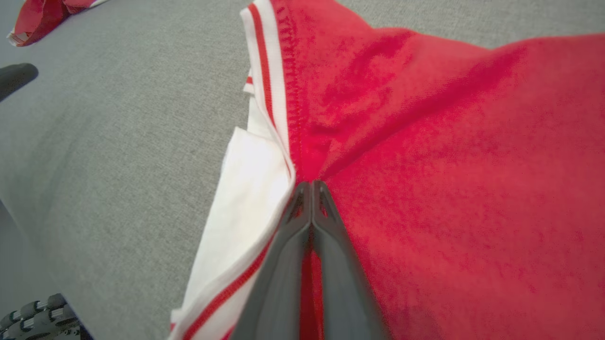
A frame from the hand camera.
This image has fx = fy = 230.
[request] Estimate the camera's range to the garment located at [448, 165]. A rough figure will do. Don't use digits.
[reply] ten centimetres
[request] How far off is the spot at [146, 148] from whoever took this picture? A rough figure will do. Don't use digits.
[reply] fifteen centimetres
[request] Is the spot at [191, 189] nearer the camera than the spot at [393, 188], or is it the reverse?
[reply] the spot at [393, 188]
